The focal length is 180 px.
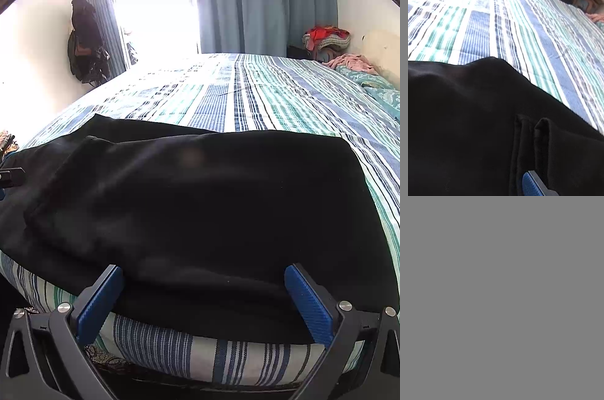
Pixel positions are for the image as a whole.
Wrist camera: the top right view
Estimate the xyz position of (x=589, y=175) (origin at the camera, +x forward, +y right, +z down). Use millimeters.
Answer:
(176, 102, 82)

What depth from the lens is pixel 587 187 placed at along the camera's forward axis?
0.169 metres

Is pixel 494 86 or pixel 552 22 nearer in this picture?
pixel 494 86

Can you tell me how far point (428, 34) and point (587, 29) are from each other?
1124 mm

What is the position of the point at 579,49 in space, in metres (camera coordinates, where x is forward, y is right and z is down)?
(0.649, 0.300, -0.197)

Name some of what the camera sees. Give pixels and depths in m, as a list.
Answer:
- striped bed [479,30]: 0.378 m
- black pants [436,142]: 0.151 m

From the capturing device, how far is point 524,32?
18.73 inches

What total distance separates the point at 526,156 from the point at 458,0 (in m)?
0.519

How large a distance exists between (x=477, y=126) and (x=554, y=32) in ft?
1.915

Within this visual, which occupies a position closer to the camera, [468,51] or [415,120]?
[415,120]

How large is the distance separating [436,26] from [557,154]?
333 millimetres

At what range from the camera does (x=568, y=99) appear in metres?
0.330

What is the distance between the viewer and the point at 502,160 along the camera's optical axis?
6.69 inches

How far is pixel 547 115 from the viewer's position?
22.6 centimetres

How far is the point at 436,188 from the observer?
12.4 centimetres

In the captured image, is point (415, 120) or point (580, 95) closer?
point (415, 120)

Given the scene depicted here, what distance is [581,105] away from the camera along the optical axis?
343 millimetres

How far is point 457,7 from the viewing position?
0.444m
